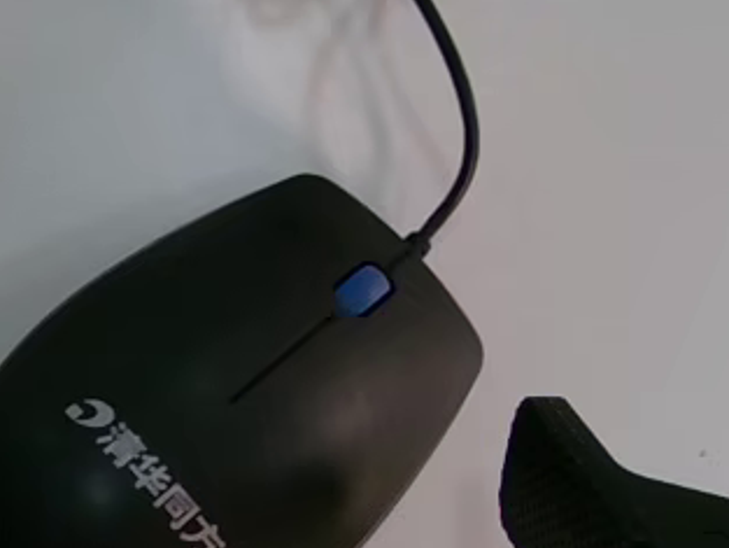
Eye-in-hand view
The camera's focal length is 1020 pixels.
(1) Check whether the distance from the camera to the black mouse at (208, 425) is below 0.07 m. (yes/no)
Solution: No
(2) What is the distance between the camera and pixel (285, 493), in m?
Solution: 0.167
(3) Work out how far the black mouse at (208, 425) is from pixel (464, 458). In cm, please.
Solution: 8.7
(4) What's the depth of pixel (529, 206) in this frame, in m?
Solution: 0.280
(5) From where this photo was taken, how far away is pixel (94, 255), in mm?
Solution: 220
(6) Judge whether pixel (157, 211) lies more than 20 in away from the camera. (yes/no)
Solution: No
